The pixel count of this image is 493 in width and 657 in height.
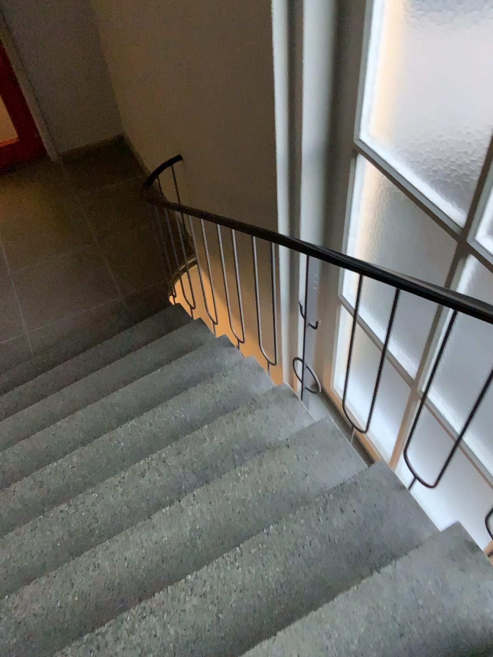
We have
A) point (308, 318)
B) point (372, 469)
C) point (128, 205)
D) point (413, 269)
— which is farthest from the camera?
point (128, 205)

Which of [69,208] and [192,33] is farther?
[69,208]

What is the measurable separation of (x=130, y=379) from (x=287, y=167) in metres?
1.54

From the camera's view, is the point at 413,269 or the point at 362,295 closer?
the point at 413,269

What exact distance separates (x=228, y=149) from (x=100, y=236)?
2.26 m

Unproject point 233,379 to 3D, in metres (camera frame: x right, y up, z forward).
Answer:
(-0.06, -0.30, 2.83)

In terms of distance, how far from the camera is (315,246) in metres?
2.21

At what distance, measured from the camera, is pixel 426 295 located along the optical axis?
1319mm

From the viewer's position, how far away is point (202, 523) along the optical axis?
2.00m

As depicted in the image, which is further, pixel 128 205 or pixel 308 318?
pixel 128 205

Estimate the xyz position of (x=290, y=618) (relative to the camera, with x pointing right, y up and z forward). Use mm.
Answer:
(133, -881, 1631)

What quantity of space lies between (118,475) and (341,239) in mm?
1432

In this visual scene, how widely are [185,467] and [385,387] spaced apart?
98cm

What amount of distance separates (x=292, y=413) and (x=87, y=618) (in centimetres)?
112

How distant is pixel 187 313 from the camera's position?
3.80m

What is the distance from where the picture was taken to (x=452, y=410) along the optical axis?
2.15 meters

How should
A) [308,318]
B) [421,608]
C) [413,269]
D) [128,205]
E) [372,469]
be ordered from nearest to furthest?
1. [421,608]
2. [372,469]
3. [413,269]
4. [308,318]
5. [128,205]

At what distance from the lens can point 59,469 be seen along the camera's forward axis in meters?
2.56

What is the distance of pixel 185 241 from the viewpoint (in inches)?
143

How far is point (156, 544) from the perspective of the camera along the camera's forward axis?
1946 millimetres

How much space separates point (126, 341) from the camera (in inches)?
143

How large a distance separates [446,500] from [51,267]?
11.3ft

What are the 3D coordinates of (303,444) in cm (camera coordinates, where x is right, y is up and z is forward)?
(23, -49, 218)
